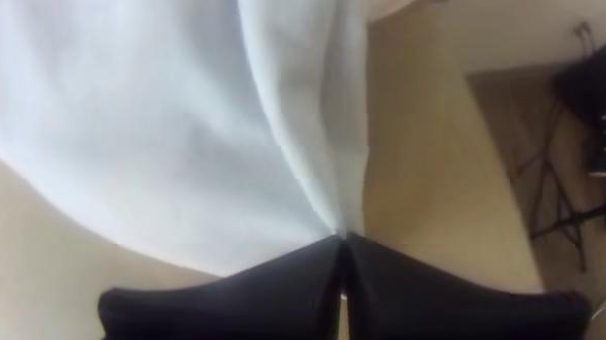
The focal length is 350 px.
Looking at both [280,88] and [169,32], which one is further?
[169,32]

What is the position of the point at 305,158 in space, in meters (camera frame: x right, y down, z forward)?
(0.001, -0.004, 0.123)

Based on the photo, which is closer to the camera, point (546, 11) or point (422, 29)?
point (422, 29)

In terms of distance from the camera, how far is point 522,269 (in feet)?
0.381

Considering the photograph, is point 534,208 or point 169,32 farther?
point 534,208

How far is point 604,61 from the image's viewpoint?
0.872m

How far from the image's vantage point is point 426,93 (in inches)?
5.55

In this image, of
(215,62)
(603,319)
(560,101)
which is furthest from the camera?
(560,101)

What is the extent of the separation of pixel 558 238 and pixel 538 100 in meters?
0.501

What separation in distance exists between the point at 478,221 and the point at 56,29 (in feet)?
0.782

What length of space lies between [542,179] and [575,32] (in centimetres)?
50.1

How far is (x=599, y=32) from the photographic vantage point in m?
0.773

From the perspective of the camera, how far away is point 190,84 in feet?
0.488

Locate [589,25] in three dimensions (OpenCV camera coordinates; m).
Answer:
(0.865, -0.443, 0.739)

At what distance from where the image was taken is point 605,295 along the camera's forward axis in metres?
0.830

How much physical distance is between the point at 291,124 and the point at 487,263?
0.092 metres

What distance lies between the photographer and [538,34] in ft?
2.566

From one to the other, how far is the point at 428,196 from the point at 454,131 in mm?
31

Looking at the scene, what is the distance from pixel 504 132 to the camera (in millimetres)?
1010

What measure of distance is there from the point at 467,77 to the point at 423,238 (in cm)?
102.6

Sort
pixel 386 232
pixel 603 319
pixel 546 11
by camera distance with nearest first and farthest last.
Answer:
pixel 386 232 → pixel 546 11 → pixel 603 319

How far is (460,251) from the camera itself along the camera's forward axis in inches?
4.75

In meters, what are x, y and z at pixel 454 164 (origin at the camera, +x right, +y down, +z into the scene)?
(0.060, -0.002, 0.131)
